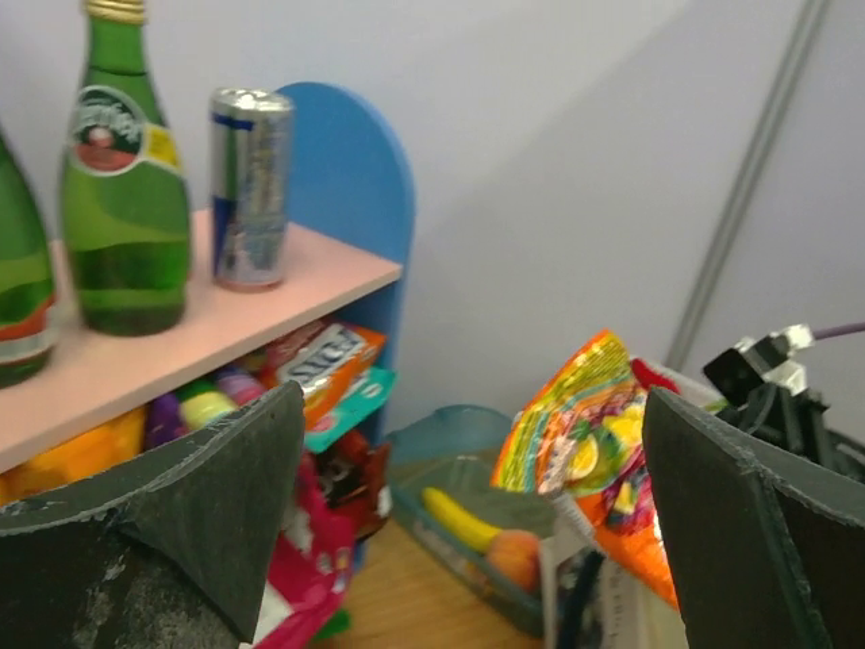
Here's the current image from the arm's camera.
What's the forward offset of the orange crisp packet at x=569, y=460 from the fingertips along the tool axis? The orange crisp packet at x=569, y=460 is 5.9 centimeters ahead.
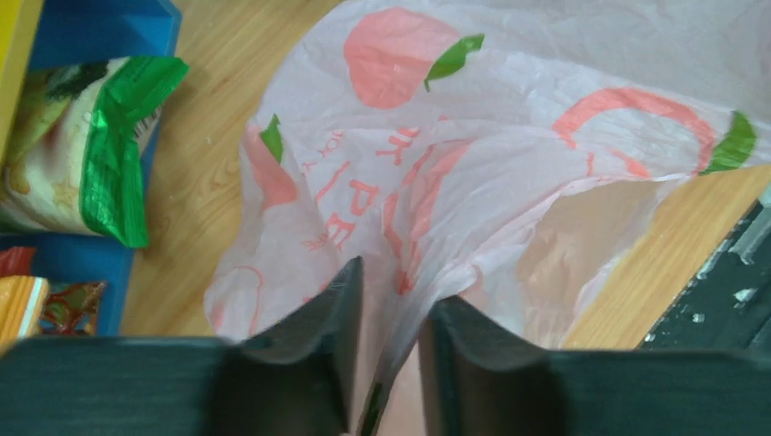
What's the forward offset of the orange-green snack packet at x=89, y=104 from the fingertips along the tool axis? The orange-green snack packet at x=89, y=104 is 16.0 centimeters ahead.
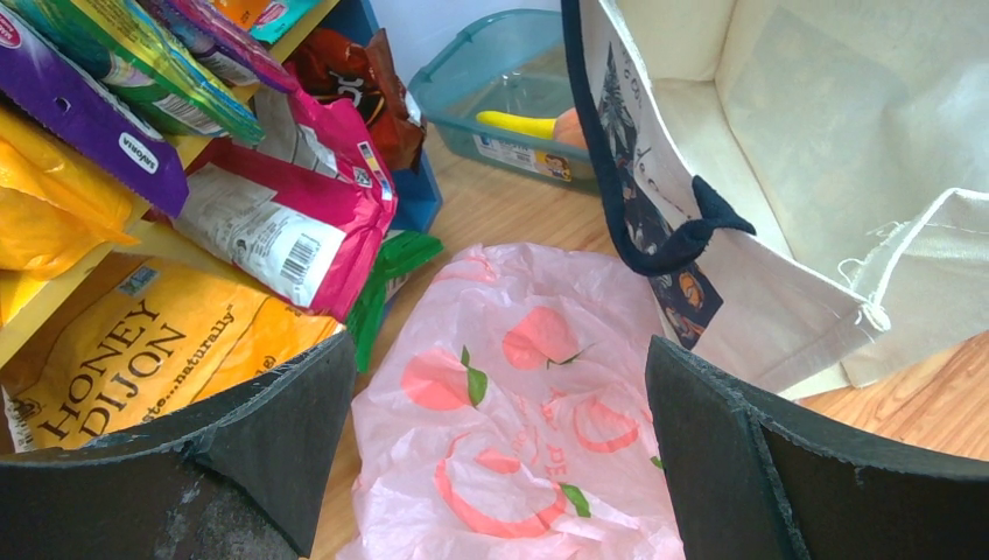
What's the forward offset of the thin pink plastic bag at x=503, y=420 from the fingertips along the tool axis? The thin pink plastic bag at x=503, y=420 is 5.8 centimeters ahead.
